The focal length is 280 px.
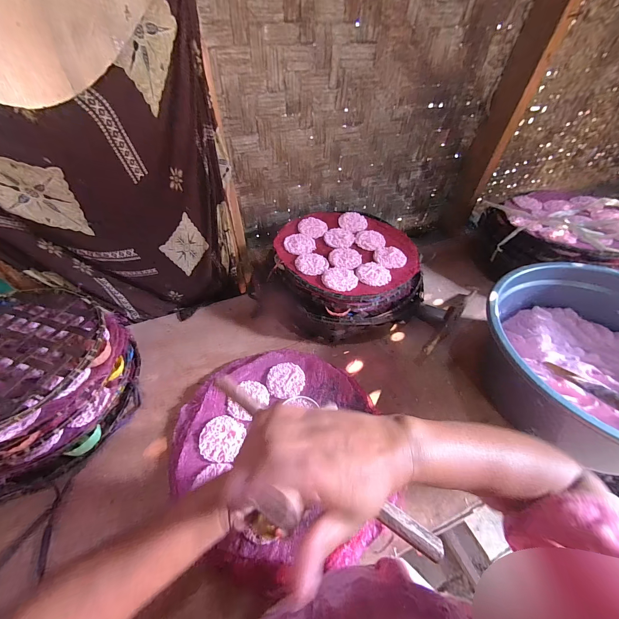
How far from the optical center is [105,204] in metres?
0.542

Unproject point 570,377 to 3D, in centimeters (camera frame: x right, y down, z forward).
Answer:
(47.7, 12.4, 50.8)

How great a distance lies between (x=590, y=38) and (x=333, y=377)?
121.5cm

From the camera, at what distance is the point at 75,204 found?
0.521 meters

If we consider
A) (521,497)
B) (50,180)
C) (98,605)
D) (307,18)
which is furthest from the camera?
(307,18)

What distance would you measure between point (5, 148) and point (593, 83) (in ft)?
5.214

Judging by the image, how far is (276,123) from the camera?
68.7 centimetres

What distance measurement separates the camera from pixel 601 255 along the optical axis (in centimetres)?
68.2

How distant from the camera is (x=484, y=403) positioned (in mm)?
583

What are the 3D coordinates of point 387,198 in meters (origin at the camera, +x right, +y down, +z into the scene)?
(0.279, -0.394, 0.985)

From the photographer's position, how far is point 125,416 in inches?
21.85

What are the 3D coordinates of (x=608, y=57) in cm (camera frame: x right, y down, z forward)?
(94.1, -79.4, 87.2)

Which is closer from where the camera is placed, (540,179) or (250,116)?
(250,116)

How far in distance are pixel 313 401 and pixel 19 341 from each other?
58.8 centimetres

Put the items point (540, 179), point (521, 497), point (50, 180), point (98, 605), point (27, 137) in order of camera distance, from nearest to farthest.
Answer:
point (98, 605), point (521, 497), point (27, 137), point (50, 180), point (540, 179)

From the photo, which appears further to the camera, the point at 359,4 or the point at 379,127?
the point at 379,127

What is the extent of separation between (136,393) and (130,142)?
48.9 cm

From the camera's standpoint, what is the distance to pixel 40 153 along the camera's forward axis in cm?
45.6

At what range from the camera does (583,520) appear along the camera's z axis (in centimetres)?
23.1

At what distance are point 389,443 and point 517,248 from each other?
0.792m

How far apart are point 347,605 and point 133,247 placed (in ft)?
2.271

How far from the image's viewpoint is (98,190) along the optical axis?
52.4 cm

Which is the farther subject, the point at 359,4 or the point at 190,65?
the point at 359,4
